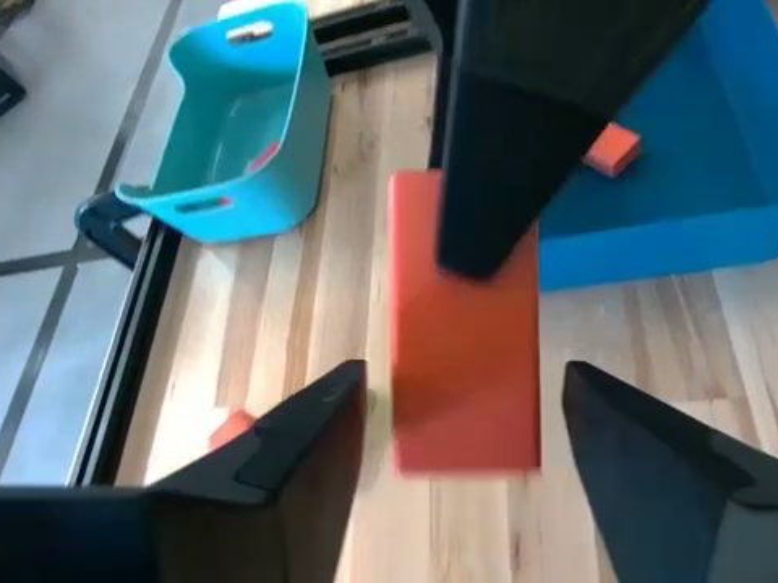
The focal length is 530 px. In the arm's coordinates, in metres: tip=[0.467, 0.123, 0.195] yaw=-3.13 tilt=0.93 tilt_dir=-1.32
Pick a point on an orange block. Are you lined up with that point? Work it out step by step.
Orange block: pixel (465, 350)
Where the gripper would land if lowered vertically: (475, 387)
Error right in the image: about 0.002 m
Error up in the image: about 0.002 m
Image right, in the arm's axes = (cos(yaw), sin(yaw)) = (cos(-3.13), sin(-3.13)) = (-1.000, -0.012)
Image up, in the arm's axes = (-sin(yaw), cos(yaw)) = (0.012, -1.000)
Move = error right * image right + error up * image up = 0.002 * (-1.000, -0.012) + 0.002 * (0.012, -1.000) = (-0.002, -0.002) m
Target = tip + move = (0.467, 0.123) + (-0.002, -0.002) = (0.465, 0.121) m
Distance to move = sqrt((-0.002)^2 + (-0.002)^2) = 0.003 m
Lined up (within 0.02 m)? 0.003 < 0.02, so yes
